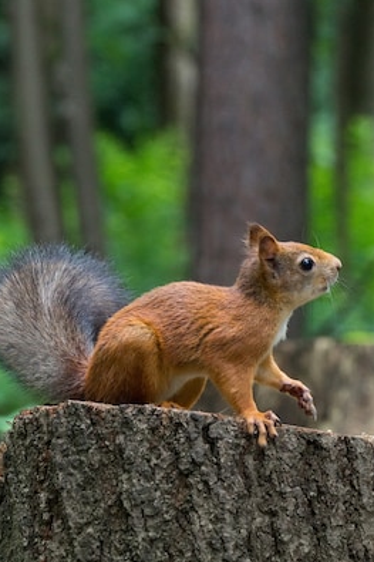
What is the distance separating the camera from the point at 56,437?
9.59ft

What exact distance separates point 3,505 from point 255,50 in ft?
16.4

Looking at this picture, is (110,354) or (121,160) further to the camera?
(121,160)

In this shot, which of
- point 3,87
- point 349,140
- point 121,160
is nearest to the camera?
point 349,140

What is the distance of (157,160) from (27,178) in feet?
19.0

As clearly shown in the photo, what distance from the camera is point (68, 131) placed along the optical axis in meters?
10.6

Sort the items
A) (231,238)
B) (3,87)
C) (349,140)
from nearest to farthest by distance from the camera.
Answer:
(231,238), (349,140), (3,87)

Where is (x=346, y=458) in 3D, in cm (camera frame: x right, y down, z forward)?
(37, 42, 292)

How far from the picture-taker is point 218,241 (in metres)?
7.49

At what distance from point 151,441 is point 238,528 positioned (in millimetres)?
286

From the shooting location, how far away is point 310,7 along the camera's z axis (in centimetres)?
792

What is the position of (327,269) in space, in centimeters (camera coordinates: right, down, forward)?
(37, -3, 327)

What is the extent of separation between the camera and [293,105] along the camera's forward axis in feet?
25.4

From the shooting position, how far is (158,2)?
63.7 ft

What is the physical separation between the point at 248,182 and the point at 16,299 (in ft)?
13.4

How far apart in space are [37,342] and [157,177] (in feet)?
40.7

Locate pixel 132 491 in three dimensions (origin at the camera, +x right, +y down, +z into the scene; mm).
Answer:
(-125, 486, 2885)

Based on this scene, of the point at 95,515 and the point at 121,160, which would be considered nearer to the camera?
the point at 95,515

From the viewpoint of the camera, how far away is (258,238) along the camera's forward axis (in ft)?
10.7

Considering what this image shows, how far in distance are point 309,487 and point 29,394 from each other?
1.02m

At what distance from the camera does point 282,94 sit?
7.65m

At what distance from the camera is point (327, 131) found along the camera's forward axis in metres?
20.2

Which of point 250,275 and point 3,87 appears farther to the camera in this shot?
point 3,87
